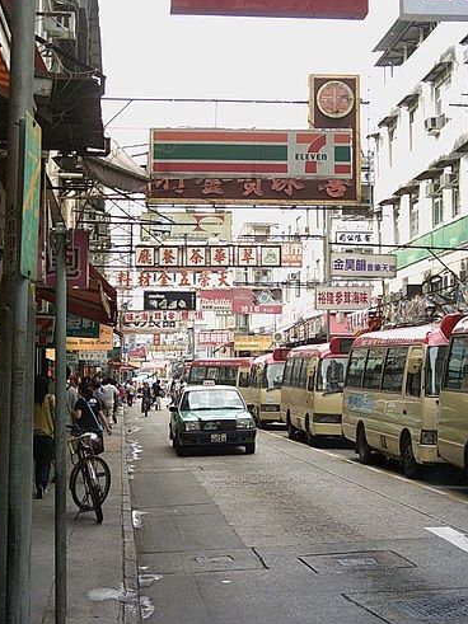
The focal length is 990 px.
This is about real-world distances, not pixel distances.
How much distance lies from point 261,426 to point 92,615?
28.2 metres

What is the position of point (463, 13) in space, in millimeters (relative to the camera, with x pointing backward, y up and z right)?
(-6042, 1809, 1390)

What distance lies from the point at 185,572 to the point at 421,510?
4.25 m

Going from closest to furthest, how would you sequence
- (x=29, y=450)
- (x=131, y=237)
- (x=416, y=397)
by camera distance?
(x=29, y=450), (x=416, y=397), (x=131, y=237)

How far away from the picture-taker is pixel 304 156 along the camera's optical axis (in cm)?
1808

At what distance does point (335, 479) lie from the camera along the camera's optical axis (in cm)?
1634

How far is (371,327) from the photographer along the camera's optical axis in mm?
26157

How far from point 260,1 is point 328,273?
1037 inches

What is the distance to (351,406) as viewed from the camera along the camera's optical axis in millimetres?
20257

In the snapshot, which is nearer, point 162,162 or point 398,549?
point 398,549

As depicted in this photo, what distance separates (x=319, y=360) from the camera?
24375mm

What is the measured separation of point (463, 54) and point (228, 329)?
44.8 metres

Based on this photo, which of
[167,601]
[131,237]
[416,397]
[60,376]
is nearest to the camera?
[60,376]

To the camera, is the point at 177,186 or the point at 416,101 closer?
the point at 177,186

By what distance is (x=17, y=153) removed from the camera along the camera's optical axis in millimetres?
4859

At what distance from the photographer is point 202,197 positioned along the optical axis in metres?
17.8

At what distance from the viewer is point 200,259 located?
30.8m

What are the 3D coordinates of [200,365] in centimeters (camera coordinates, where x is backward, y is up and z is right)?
(-4132, -223, -140)

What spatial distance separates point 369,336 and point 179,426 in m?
4.82

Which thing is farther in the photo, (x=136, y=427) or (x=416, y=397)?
(x=136, y=427)

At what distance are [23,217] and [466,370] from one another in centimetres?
970

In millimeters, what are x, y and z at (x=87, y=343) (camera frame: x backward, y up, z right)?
(-25663, -822, -3791)

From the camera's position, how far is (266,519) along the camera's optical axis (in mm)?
12124
